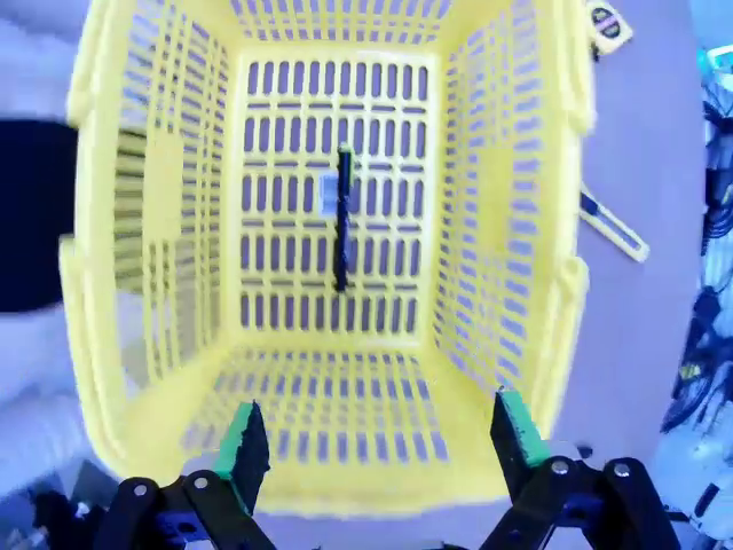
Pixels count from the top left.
(1) The spot at pixel (202, 298) and the spot at pixel (220, 276): distance in cm?
Solution: 3.8 centimeters
(2) What's the distance to the spot at pixel (158, 429) from the camera position in cm?
Solution: 23.0 centimeters
(3) Which is nearer to the camera, would you say: the spot at pixel (386, 264) or the spot at pixel (210, 468)?
Solution: The spot at pixel (210, 468)
(4) Please tell me the depth of the spot at pixel (202, 298) as seen from the camera. [cm]
Solution: 31.5 centimeters
